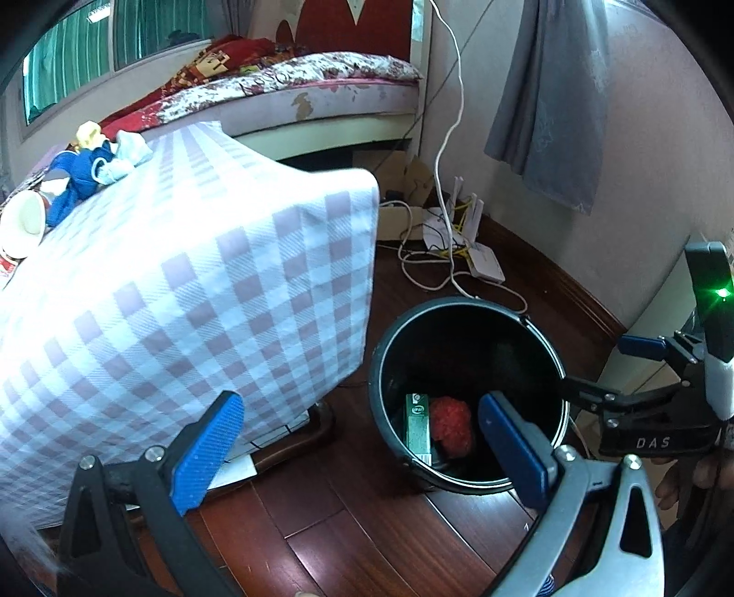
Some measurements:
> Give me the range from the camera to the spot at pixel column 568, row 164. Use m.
0.390 meters
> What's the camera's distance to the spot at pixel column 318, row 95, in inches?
22.7 inches
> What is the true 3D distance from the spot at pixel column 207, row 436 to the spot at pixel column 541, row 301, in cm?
84.1 centimeters
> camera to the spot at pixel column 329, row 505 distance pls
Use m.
0.381 meters
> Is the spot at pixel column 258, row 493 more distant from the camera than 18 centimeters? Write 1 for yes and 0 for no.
1
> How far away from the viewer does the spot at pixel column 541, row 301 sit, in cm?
68.5 centimeters
